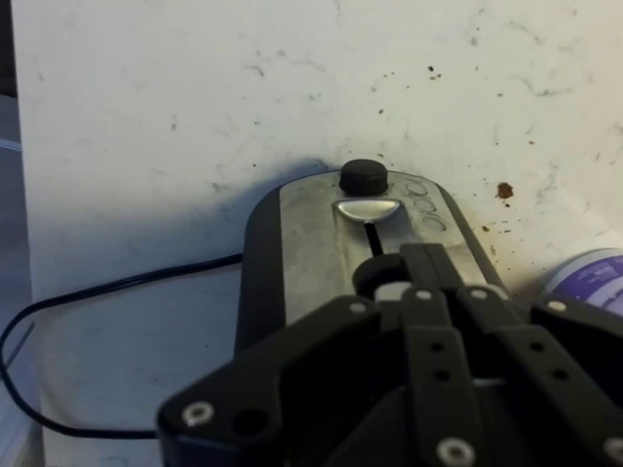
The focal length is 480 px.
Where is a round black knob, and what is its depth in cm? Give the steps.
Position in the image: (362, 182)
Endpoints: (340, 177), (387, 177)
Size in the image = 387 - 340 = 47 px
True size ≈ 2.9 cm
Depth = focal length × true size / size in the image = 480 × 2.9 / 47 = 29.6 cm
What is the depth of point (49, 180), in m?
0.309
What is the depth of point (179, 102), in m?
0.294
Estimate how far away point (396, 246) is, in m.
0.263
